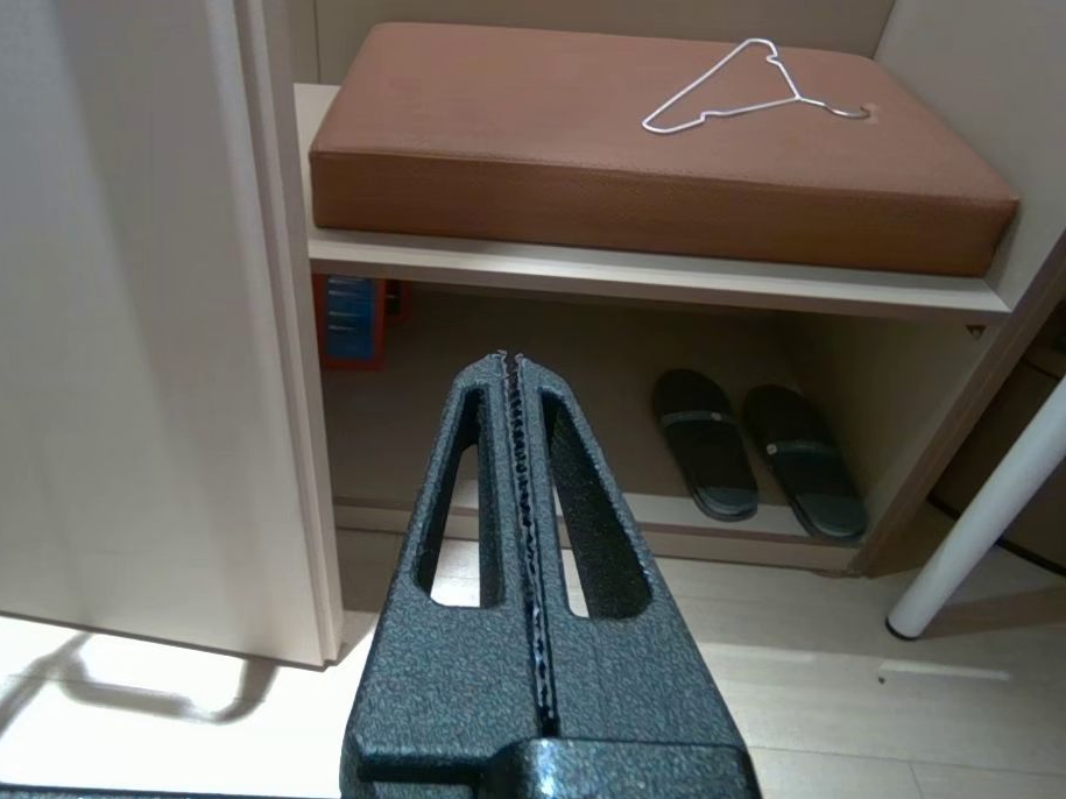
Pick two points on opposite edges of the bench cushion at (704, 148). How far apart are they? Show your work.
Real size ≈ 65.4 cm
Endpoints: (326, 120), (994, 171)
Apparent size = sqrt((994 - 326)^2 + (171 - 120)^2) = 670 px
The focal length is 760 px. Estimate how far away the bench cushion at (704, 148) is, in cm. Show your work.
Distance = focal length * real size / apparent size = 760 * 65.4 / 670 = 74.2 cm
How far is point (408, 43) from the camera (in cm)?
94.9
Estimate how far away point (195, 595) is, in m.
0.824
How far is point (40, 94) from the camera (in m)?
0.469
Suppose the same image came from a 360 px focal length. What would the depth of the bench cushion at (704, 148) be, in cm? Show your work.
Distance = focal length * real size / apparent size = 360 * 65.4 / 670 = 35.1 cm
